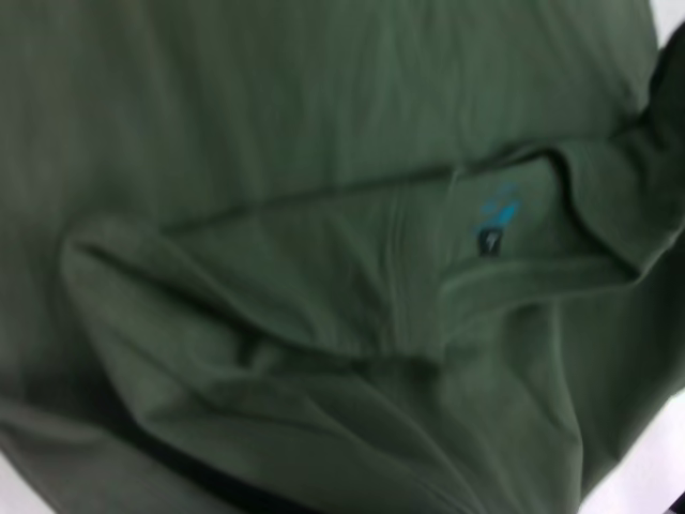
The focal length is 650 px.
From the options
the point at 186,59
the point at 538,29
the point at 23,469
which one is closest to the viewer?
the point at 23,469

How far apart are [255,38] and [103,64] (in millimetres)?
67

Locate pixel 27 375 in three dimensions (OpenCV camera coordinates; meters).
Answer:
(-0.095, 0.035, 0.204)

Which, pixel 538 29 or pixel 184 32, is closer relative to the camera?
pixel 184 32

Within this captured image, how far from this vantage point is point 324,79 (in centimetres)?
28.8

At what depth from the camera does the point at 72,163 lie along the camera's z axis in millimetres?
215

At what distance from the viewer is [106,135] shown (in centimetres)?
22.3

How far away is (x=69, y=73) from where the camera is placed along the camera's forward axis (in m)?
0.217

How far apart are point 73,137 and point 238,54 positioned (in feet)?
0.251

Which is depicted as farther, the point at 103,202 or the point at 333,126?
the point at 333,126

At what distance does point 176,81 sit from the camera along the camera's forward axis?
0.241m

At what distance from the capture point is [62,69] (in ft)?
0.709

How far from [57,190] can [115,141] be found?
2.6cm

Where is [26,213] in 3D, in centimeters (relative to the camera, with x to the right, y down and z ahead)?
(-9.7, -1.5, 20.6)

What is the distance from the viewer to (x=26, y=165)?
207 millimetres

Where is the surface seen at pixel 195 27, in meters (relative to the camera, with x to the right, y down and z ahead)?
(-0.053, -0.088, 0.248)

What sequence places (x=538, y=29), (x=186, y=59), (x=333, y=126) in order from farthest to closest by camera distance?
(x=538, y=29)
(x=333, y=126)
(x=186, y=59)

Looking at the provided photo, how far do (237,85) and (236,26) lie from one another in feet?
0.079

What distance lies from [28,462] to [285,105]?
16.2cm

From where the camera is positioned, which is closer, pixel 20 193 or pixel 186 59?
pixel 20 193

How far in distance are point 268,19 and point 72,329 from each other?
0.480ft

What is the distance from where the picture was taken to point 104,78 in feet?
0.735

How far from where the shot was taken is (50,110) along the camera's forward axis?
212mm
